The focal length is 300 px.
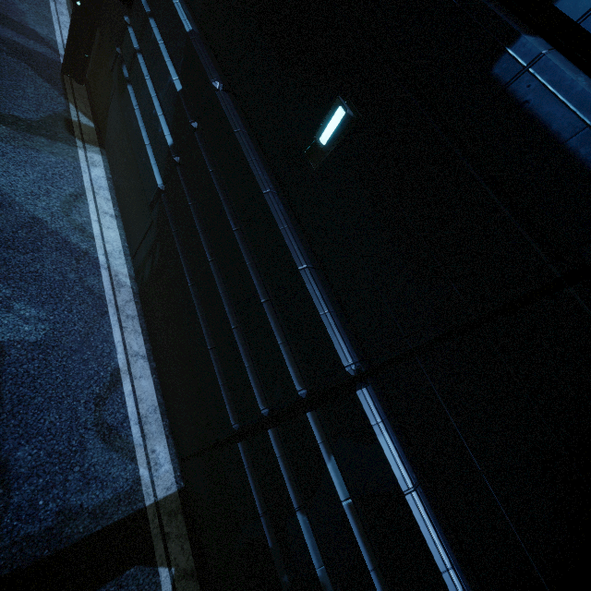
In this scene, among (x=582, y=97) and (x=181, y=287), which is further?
(x=181, y=287)

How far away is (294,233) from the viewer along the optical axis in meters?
4.60

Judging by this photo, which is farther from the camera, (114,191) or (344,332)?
(114,191)

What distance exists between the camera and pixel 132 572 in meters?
5.75

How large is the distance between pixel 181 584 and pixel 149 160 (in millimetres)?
9840

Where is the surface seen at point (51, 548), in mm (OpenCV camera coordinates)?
(-4339, 4504, 5250)

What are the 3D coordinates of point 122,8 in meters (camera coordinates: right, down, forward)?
(-5.39, -8.93, 9.20)

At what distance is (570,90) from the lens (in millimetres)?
2361

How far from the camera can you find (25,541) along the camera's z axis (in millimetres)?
5109

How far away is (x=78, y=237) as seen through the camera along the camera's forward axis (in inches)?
338

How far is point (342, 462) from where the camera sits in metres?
3.81

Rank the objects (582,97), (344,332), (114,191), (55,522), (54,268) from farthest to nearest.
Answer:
(114,191) > (54,268) > (55,522) > (344,332) > (582,97)

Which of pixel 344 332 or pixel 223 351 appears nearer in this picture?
pixel 344 332

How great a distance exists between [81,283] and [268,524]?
7.40 meters

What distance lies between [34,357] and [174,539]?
5.01 metres

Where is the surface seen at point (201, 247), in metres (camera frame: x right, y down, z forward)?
(-1.93, -1.00, 6.08)

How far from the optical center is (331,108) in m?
3.97

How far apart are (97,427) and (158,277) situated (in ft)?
12.3

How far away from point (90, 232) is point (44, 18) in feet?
38.8

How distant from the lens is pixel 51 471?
5754mm

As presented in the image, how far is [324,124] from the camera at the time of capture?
4148 mm

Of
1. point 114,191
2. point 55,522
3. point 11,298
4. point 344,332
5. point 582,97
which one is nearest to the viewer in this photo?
point 582,97

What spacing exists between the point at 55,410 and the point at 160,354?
2360 mm
